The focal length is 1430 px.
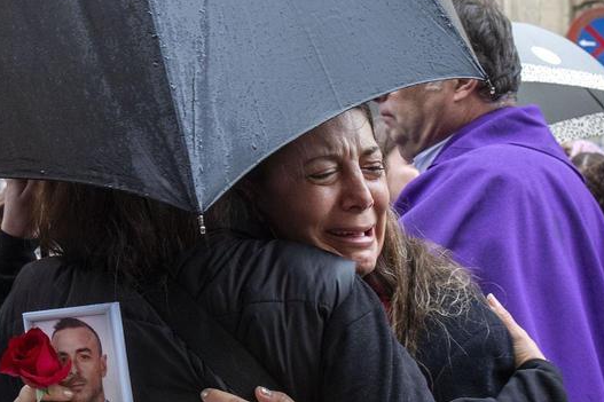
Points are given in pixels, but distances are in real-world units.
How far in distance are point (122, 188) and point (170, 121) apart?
10cm

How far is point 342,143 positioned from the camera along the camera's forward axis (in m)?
1.99

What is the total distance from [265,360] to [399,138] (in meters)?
1.41

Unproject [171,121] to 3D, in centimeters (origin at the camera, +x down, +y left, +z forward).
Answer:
(-9, 15, 166)

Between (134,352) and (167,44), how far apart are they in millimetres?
459

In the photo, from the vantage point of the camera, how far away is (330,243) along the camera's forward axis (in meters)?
2.02

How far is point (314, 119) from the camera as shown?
169 centimetres

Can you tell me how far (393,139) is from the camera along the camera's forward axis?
3186mm

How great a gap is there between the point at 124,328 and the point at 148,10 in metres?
0.46

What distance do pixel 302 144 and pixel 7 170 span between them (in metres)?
0.47

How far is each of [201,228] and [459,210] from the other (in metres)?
1.23

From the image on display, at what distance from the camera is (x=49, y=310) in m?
1.93

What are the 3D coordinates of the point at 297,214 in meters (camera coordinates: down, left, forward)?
(0.02, 0.01, 1.99)

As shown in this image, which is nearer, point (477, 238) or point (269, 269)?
point (269, 269)

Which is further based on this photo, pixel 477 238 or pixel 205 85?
pixel 477 238

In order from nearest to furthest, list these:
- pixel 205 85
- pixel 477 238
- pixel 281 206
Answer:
pixel 205 85 < pixel 281 206 < pixel 477 238

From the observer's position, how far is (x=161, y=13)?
1693 millimetres

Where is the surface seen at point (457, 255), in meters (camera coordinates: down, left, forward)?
(0.11, -0.30, 2.81)

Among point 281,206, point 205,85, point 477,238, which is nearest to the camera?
point 205,85

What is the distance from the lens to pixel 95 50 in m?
1.70

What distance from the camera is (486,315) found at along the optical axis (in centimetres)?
218

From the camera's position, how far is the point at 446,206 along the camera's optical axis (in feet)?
9.41
